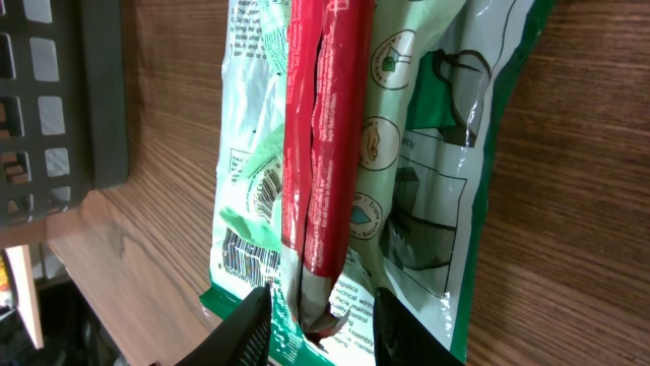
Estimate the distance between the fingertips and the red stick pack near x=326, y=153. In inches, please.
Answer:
1.8 inches
